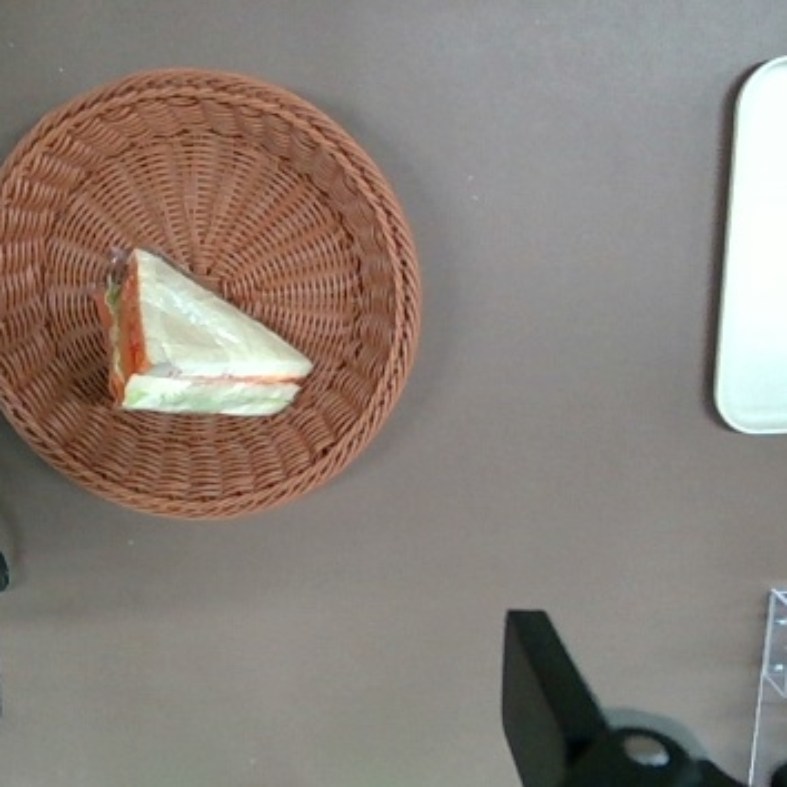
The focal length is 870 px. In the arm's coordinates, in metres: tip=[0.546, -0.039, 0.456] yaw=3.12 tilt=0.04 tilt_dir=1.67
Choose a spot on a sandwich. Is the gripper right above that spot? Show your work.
Sandwich: at (190, 354)
Going straight down, the gripper lands at: (297, 293)
Error right in the image ≈ -0.062 m
Error up in the image ≈ -0.022 m
Image right, in the arm's axes = (cos(yaw), sin(yaw)) = (cos(3.12), sin(3.12)) = (-1.000, 0.022)
Image up, in the arm's axes = (-sin(yaw), cos(yaw)) = (-0.022, -1.000)
Move = error right × image right + error up × image up = -0.062 × (-1.000, 0.022) + (-0.022) × (-0.022, -1.000) = (0.062, 0.021) m
Target = tip + move = (0.546, -0.039) + (0.062, 0.021) = (0.608, -0.018) m
Distance to move = √(0.062² + 0.021²) = 0.065 m
Lined up (within 0.02 m)? 0.065 ≥ 0.02, so no
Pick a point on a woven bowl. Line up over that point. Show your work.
Woven bowl: at (205, 167)
Going straight down, the gripper lands at: (297, 293)
Error right in the image ≈ -0.059 m
Error up in the image ≈ 0.085 m
Image right, in the arm's axes = (cos(yaw), sin(yaw)) = (cos(3.12), sin(3.12)) = (-1.000, 0.022)
Image up, in the arm's axes = (-sin(yaw), cos(yaw)) = (-0.022, -1.000)
Move = error right × image right + error up × image up = -0.059 × (-1.000, 0.022) + 0.085 × (-0.022, -1.000) = (0.057, -0.086) m
Target = tip + move = (0.546, -0.039) + (0.057, -0.086) = (0.603, -0.125) m
Distance to move = √(0.057² + (-0.086)²) = 0.103 m
Lined up before moving (within 0.02 m)? 0.103 ≥ 0.02, so no
